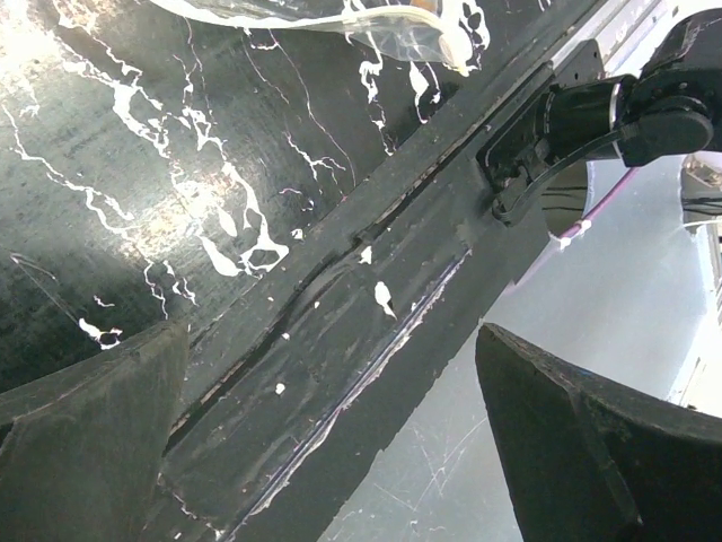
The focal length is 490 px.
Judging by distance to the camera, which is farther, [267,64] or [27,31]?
[267,64]

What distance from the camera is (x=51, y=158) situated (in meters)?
0.191

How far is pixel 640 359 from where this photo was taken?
24.00 inches

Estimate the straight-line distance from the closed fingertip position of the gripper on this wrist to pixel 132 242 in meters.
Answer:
0.119

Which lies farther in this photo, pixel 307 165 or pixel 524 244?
pixel 524 244

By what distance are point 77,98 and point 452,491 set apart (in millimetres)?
365

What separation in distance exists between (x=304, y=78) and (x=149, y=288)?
13.9 cm

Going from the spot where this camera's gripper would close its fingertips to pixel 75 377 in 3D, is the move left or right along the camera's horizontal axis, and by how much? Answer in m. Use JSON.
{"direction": "left", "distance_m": 0.048}

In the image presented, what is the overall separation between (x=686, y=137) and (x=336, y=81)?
0.747ft

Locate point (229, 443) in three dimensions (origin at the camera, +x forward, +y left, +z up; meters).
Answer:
(0.259, 0.071, -0.093)

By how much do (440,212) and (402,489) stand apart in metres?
0.199

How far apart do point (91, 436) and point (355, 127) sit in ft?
0.785

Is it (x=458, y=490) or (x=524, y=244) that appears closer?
(x=458, y=490)

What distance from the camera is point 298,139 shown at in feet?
0.876

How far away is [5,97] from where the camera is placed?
18.0cm

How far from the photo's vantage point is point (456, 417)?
380mm

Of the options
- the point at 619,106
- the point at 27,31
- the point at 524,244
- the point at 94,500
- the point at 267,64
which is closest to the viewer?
the point at 94,500

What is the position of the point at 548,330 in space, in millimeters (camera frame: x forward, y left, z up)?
(460, -174, -55)

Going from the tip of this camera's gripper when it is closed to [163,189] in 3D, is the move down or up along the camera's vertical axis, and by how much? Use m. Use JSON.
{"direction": "up", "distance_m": 0.057}

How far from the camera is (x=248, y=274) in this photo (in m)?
0.255

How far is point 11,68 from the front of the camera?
0.592 feet

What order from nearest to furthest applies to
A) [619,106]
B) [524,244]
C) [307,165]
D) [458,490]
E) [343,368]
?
[307,165], [343,368], [619,106], [458,490], [524,244]

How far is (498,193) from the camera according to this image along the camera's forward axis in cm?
38.0

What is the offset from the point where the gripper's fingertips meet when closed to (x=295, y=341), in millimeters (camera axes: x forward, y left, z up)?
(132, 29, -22)

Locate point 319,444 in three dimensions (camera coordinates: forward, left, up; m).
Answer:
(0.295, 0.025, -0.105)

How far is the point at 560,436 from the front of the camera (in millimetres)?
96

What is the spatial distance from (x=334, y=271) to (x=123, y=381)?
0.199 meters
